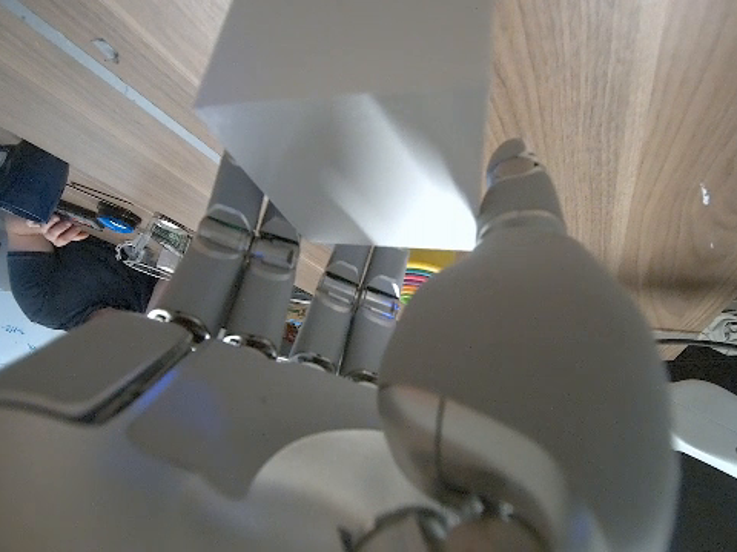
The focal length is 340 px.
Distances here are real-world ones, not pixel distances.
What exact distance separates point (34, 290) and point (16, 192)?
2.567ft

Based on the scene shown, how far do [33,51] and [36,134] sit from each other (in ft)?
0.585

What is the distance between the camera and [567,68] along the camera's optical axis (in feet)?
0.607

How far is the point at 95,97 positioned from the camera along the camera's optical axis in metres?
0.315

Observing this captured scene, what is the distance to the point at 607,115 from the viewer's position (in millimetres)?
205

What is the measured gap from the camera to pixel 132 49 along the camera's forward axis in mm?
252

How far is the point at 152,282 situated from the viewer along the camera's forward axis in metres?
1.269

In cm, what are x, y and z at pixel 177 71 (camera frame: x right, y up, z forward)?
(-14.2, 14.1, 25.9)

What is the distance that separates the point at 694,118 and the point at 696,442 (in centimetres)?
29.0

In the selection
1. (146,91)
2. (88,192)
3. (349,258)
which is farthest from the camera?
(88,192)

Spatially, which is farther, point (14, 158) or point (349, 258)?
point (14, 158)

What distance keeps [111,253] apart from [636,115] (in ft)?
4.675

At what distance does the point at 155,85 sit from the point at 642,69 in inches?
13.07

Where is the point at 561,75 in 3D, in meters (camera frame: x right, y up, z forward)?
(0.107, 0.102, 0.190)

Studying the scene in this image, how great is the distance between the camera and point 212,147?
34.4 cm

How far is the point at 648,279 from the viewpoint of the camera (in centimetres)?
37.6

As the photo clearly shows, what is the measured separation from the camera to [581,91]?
19.5cm

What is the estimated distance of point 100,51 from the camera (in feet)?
0.856

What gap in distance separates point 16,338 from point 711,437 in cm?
218.2

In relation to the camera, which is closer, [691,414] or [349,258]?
[349,258]

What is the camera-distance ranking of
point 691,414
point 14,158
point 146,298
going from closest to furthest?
point 691,414
point 14,158
point 146,298

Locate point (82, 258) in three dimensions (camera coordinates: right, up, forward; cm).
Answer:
(-94.7, 5.3, 114.0)

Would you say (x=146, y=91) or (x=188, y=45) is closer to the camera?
(x=188, y=45)
